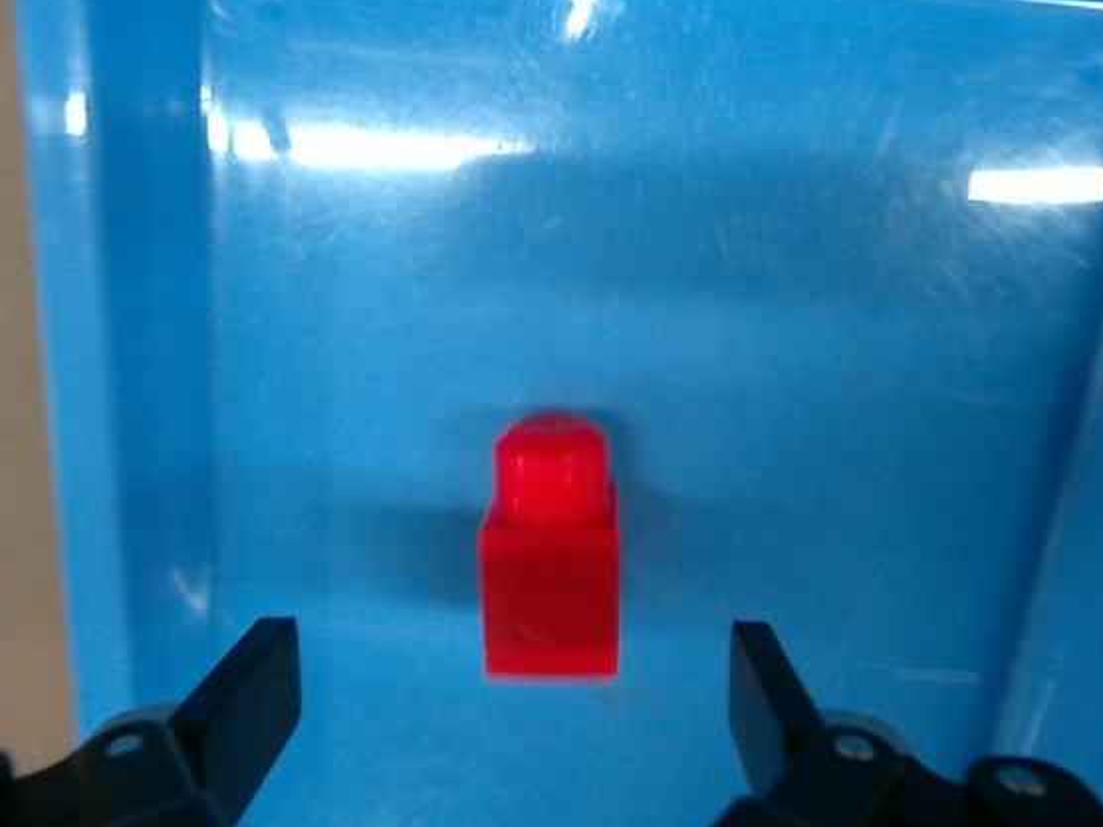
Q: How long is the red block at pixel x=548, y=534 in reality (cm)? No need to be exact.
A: 6 cm
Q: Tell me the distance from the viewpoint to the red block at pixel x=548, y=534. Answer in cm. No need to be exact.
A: 17 cm
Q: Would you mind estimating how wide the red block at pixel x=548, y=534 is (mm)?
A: 30 mm
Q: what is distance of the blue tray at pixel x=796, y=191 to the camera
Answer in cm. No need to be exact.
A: 18 cm
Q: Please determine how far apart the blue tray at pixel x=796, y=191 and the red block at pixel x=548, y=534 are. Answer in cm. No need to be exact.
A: 10 cm
